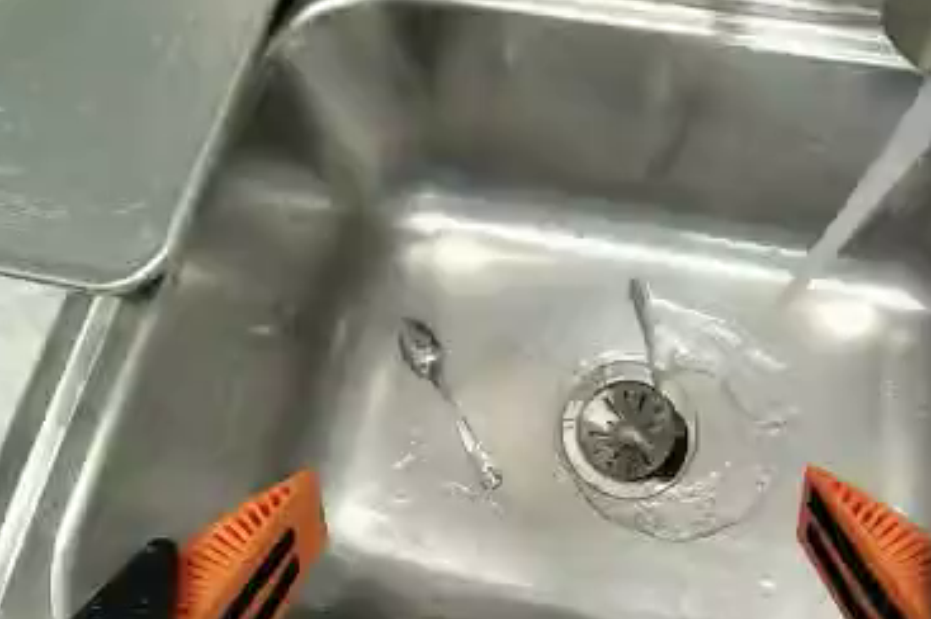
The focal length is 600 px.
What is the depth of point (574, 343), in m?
0.516
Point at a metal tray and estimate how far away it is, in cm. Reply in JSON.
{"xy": [21, 117], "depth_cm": 33.8}
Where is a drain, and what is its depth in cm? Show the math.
Position in the image: (625, 432)
Edges: (578, 386), (672, 479)
Apparent span = sqrt((672 - 578)**2 + (479 - 386)**2) = 132 px
Real span ~ 10.8 cm
Depth = focal length * real span / apparent span = 600 * 10.8 / 132 = 49.1 cm
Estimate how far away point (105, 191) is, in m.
0.323
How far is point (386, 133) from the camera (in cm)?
45.5
